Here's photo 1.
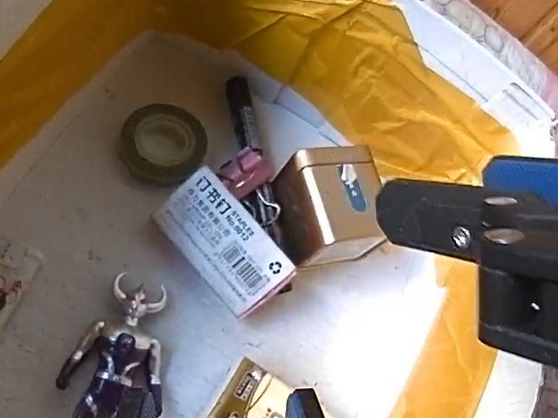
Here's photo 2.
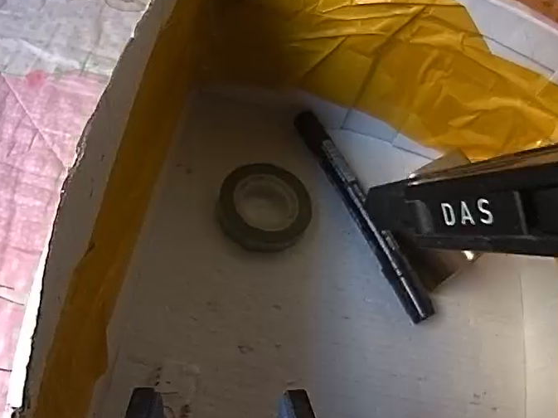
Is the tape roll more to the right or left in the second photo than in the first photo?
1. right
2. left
1
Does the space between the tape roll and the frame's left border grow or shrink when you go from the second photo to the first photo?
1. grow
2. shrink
2
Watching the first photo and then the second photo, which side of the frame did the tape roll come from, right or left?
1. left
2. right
1
